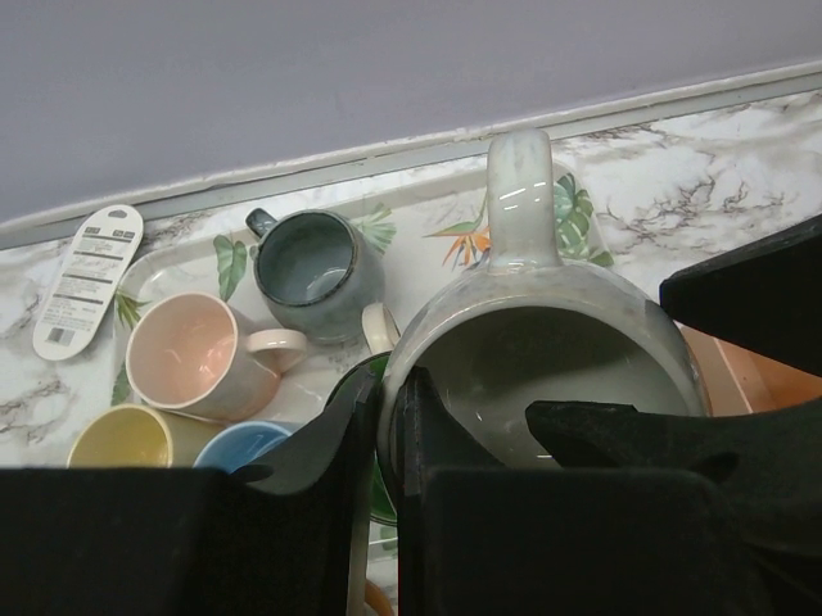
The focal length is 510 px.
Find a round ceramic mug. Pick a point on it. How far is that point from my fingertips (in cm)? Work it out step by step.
Where the fingertips would meet: at (391, 377), depth ≈ 14.9 cm
Round ceramic mug: at (317, 272), depth ≈ 40.9 cm
Ahead = object depth - fingertip depth = 40.9 - 14.9 = 26.0 cm
Right of the fingertips ≈ -7.2 cm
Down from the fingertips ≈ -5.3 cm
Straight-line distance = √(ahead² + right² + down²) = √(26.0² + (-7.2)² + (-5.3)²) = 27.5 cm
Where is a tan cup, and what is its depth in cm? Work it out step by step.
Pixel: (198, 362)
Edge pixels: (133, 330), (276, 390)
Size in the image = √((276 - 133)² + (390 - 330)²) = 155 px
Real size ≈ 11.8 cm
Depth = focal length · real size / size in the image = 510 · 11.8 / 155 = 38.8 cm
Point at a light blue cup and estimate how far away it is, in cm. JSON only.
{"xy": [240, 443], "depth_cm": 35.1}
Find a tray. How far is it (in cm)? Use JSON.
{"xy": [427, 227], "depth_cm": 46.4}
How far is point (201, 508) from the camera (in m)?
0.032
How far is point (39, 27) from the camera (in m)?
0.367
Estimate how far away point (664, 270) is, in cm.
42.2
